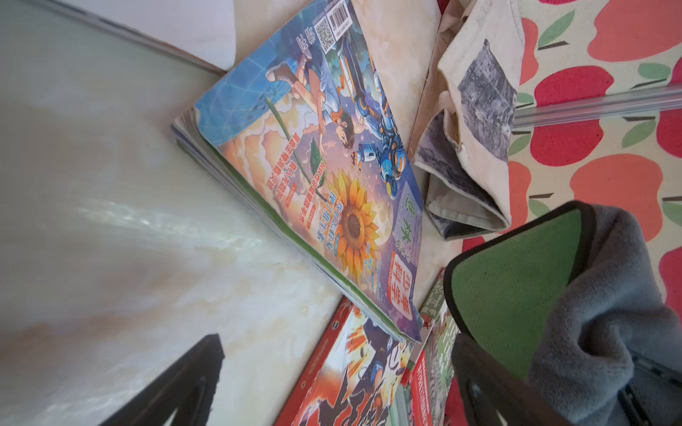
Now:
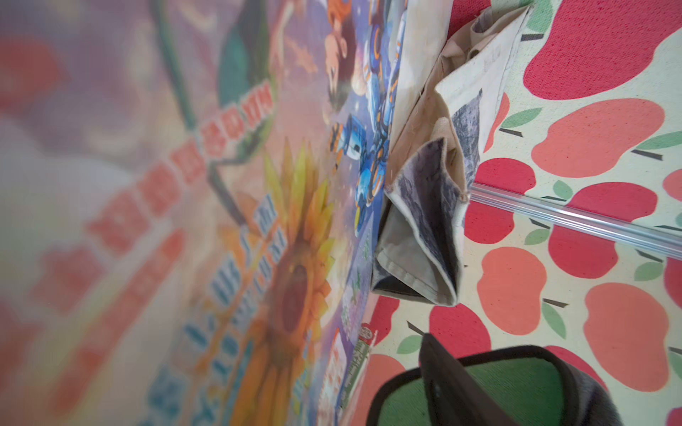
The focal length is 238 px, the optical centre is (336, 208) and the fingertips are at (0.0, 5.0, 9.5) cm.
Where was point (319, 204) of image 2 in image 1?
[355, 189]
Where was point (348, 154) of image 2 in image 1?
[366, 160]
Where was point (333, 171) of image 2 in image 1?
[358, 173]
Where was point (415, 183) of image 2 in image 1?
[436, 147]
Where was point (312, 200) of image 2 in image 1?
[350, 188]
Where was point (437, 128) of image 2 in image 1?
[440, 102]
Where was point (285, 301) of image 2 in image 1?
[348, 226]
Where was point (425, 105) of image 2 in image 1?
[433, 83]
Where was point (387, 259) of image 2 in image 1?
[439, 208]
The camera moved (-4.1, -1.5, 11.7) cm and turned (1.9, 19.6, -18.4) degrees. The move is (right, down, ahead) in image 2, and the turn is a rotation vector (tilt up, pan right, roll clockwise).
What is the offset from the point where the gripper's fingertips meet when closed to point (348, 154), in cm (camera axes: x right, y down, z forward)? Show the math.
Match in image 1: (366, 160)
Lens distortion: small
Corrected for the turn = (366, 160) rotated by (-1.9, -19.6, 18.4) degrees = (298, 167)
Shift in x = 298 - 348 = -50 px
Pixels from centre = 298 - 336 = -38 px
Depth = (focal length * move right - pixels from centre * move ahead) / shift = (238 * (-4.1) - (-38) * 11.7) / (-50) = (-975.8 - (-444.6)) / (-50) = -531.2 / (-50) = 10.6 cm
Right of the camera = (x - centre x) * depth / focal length = (348 - 336) * 10.6 / 238 = 0.5 cm
Down from the camera = (y - centre y) * depth / focal length = (154 - 208) * 10.6 / 238 = -2.4 cm
Offset = (right, down, depth) - fingertips = (0.5, -2.4, 10.6) - (0.0, 5.0, 9.5) = (0.5, -7.4, 1.1) cm
Between the fingers? no
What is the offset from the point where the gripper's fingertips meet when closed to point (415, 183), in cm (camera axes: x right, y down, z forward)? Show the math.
Match in image 1: (436, 147)
Lens distortion: small
Corrected for the turn = (436, 147) rotated by (-1.9, -19.6, 18.4) degrees = (361, 179)
Shift in x = 361 - 415 = -54 px
Pixels from centre = 361 - 336 = 25 px
Depth = (focal length * move right - pixels from centre * move ahead) / shift = (238 * (-4.1) - 25 * 11.7) / (-54) = (-975.8 - 292.5) / (-54) = -1268.3 / (-54) = 23.5 cm
Right of the camera = (x - centre x) * depth / focal length = (415 - 336) * 23.5 / 238 = 7.8 cm
Down from the camera = (y - centre y) * depth / focal length = (183 - 208) * 23.5 / 238 = -2.5 cm
Offset = (right, down, depth) - fingertips = (7.8, -2.5, 23.5) - (0.0, 5.0, 9.5) = (7.8, -7.5, 14.0) cm
Between the fingers? no
